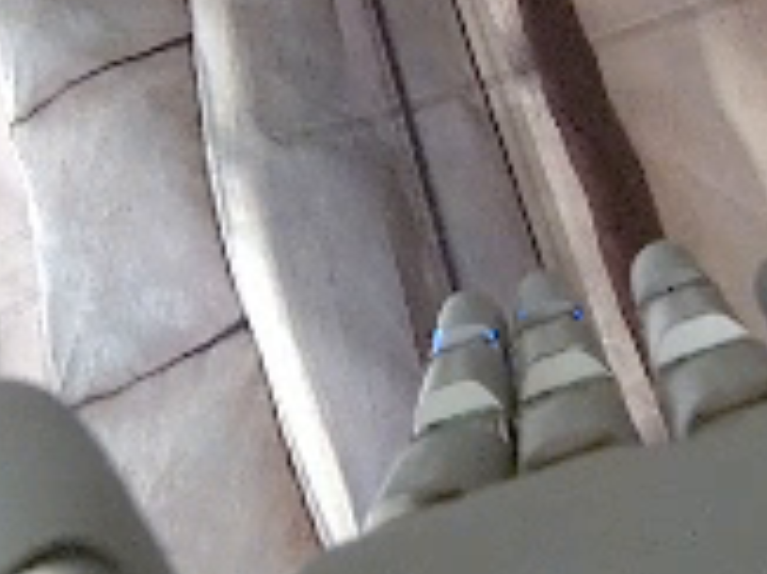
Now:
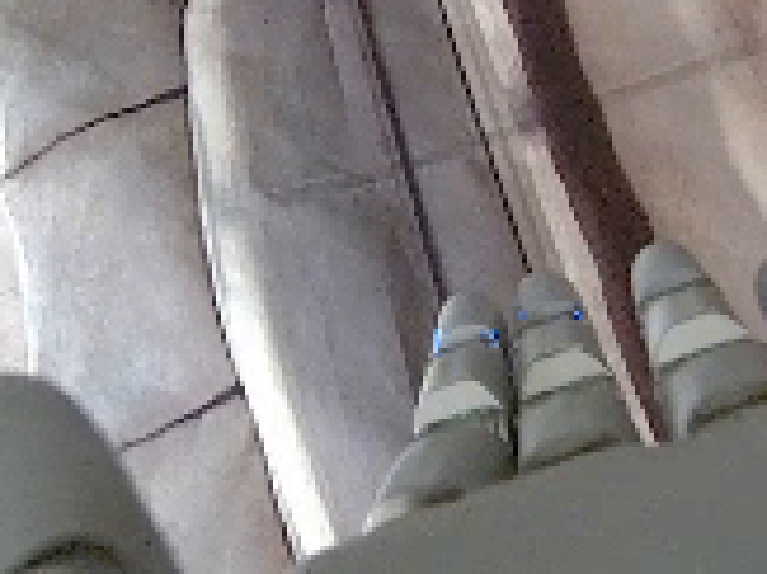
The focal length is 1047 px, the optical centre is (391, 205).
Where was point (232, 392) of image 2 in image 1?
[238, 326]
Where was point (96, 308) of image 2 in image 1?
[105, 247]
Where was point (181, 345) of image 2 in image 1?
[188, 282]
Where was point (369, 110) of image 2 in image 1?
[369, 56]
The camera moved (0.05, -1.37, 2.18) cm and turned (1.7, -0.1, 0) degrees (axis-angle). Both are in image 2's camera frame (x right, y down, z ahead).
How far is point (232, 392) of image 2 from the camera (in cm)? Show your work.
Same point in image 1: (238, 326)
Lens distortion: small, but non-square pixels can throw off triangulation
Estimated depth ≈ 57.8 cm
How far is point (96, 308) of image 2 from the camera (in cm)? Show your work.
Same point in image 1: (105, 247)
Lens distortion: small, but non-square pixels can throw off triangulation
Estimated depth ≈ 63.6 cm
